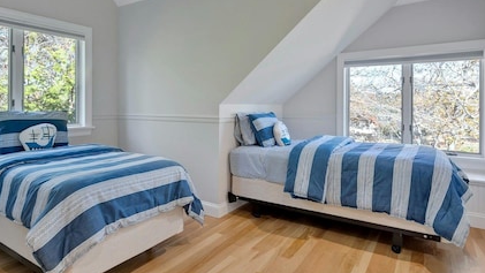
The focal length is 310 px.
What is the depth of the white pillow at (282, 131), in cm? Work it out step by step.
Edge pixels: (277, 120), (284, 145)
Physical span ≈ 28.9 cm
Span in pixels = √((284 - 277)² + (145 - 120)²) = 26 px
Depth = focal length × physical span / span in pixels = 310 × 28.9 / 26 = 344.6 cm
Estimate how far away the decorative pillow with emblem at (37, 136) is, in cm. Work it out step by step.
Edge pixels: (18, 138), (57, 132)
Physical span ≈ 35.1 cm
Span in pixels = √((57 - 18)² + (138 - 132)²) = 39 px
Depth = focal length × physical span / span in pixels = 310 × 35.1 / 39 = 279.0 cm
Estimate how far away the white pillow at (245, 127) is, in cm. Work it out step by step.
Edge pixels: (239, 112), (247, 146)
Physical span ≈ 37.4 cm
Span in pixels = √((247 - 239)² + (146 - 112)²) = 35 px
Depth = focal length × physical span / span in pixels = 310 × 37.4 / 35 = 331.3 cm
